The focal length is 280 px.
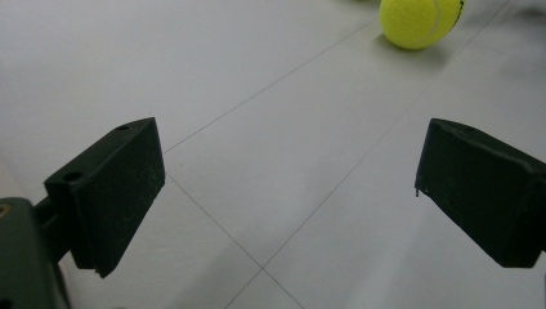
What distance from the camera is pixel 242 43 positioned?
257 mm

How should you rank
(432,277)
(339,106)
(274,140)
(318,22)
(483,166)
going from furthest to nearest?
(318,22) → (339,106) → (274,140) → (432,277) → (483,166)

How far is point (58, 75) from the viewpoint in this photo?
0.21 metres

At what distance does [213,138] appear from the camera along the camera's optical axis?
0.582 feet

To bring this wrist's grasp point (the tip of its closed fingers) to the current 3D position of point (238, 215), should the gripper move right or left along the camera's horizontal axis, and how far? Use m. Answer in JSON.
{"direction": "left", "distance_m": 0.022}

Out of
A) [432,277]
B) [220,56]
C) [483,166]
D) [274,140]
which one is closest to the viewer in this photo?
[483,166]

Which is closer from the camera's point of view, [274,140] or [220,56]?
[274,140]

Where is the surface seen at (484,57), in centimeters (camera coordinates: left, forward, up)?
(-20.2, 26.4, 9.3)

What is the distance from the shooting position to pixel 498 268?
0.435 ft

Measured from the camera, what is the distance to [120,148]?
73 millimetres

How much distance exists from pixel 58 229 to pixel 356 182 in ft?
0.45

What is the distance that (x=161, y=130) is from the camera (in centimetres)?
17.9

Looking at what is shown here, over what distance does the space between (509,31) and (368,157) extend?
0.894 feet

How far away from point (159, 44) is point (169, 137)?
119mm

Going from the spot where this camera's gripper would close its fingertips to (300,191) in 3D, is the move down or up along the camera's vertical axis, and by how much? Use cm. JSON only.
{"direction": "down", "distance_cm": 2.5}

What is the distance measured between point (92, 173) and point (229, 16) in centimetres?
27.4

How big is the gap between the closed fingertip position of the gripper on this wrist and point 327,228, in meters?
0.06

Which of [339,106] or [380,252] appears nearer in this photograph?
[380,252]

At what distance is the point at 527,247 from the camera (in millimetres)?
65

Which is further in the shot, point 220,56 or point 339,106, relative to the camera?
point 220,56

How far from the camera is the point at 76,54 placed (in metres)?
0.23

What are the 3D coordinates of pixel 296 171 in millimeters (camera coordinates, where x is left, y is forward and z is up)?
(-14, 164, -10)

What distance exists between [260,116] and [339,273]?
11.1cm

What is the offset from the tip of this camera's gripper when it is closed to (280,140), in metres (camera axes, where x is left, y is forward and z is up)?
(0.000, 0.071, 0.004)

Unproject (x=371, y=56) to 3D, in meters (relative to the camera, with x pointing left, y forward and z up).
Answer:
(-0.090, 0.255, 0.090)

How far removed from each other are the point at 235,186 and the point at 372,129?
0.10 metres

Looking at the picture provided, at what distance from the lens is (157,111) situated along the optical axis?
19.1 cm
